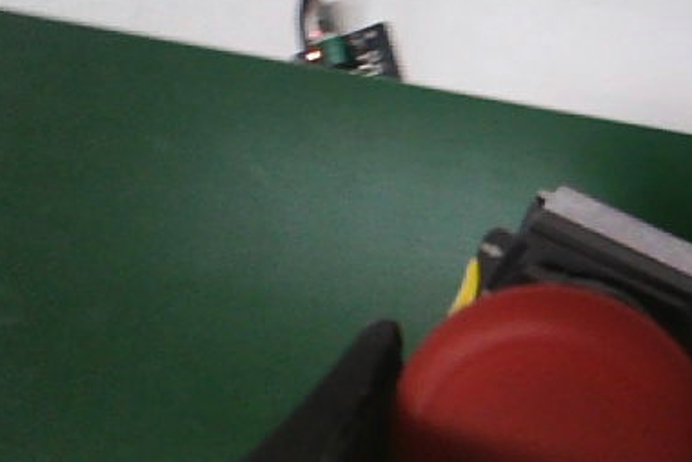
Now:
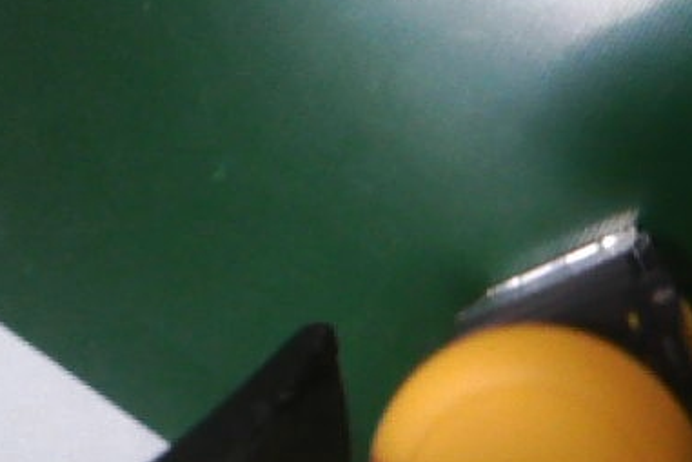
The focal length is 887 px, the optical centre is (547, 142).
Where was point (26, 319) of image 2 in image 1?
out of view
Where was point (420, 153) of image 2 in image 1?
[199, 304]
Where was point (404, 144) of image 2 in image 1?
[187, 302]
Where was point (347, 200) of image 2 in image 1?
[163, 353]
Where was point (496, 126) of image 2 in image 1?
[240, 269]
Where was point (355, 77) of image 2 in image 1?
[143, 271]
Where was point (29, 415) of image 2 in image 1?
out of view
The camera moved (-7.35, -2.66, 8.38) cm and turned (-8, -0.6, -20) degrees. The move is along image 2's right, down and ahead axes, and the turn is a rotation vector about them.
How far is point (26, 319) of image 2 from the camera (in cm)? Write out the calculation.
Match in image 1: out of view, so can't triangulate
Depth by eye ≈ 18.0 cm
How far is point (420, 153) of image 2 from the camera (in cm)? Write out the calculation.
Match in image 1: (199, 304)
Lens distortion: small
Corrected for the turn = (199, 304) rotated by (8, 0.6, 20) degrees = (199, 55)
Disparity in x = 199 − 420 = -221 px
Pixels from centre = 199 − 547 = -348 px
Depth = (focal length × move right − pixels from centre × move ahead) / disparity = (887 × (-7.35) − (-348) × 8.38) / (-221) = (-6519.45 − (-2916.24)) / (-221) = -3603.21 / (-221) = 16.3 cm
